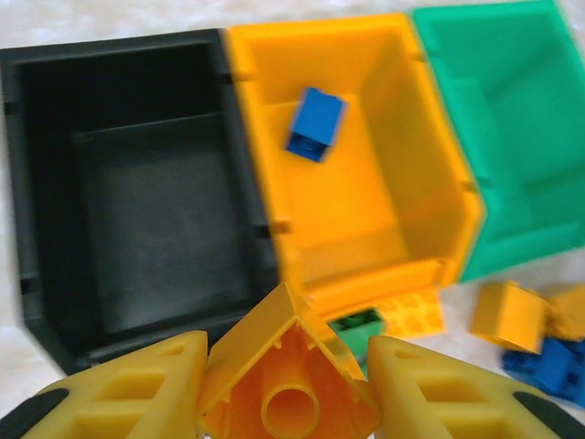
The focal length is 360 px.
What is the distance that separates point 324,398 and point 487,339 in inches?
9.09

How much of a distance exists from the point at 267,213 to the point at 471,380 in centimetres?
12.9

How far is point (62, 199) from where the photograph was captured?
207 mm

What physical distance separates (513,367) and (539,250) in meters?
0.087

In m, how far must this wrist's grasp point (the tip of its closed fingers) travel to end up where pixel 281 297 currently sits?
0.015

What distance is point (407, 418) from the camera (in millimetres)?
63

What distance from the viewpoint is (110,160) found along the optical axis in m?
0.254

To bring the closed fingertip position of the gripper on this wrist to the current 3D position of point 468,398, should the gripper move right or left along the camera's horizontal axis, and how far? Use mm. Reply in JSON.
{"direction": "right", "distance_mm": 36}

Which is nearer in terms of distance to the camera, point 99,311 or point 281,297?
point 281,297

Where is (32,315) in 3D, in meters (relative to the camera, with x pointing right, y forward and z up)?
(-0.113, 0.158, -0.041)

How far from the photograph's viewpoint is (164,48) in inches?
7.86

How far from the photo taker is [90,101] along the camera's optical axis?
0.224m

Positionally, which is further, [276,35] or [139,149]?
[139,149]

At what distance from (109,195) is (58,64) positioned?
8.8 centimetres

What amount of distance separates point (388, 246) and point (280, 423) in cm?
20.5

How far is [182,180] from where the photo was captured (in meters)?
0.259

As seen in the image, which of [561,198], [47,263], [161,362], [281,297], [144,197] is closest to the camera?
[161,362]

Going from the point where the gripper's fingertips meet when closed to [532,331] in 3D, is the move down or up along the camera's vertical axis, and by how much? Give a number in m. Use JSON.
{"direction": "down", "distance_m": 0.041}

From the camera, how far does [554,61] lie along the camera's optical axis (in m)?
0.259

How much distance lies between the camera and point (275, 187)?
0.188 m

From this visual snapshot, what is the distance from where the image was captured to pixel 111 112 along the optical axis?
24.0 centimetres

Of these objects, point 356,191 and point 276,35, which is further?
point 356,191

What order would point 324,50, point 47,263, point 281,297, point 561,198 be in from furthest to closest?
point 561,198
point 324,50
point 47,263
point 281,297

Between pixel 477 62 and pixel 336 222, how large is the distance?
7.27 inches

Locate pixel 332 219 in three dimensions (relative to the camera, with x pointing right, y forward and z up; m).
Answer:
(0.034, 0.270, 0.002)

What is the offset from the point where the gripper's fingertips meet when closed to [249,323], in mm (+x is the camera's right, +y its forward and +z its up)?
(-11, 7, 6)

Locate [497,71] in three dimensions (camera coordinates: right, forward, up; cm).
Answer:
(18.1, 30.5, 12.9)
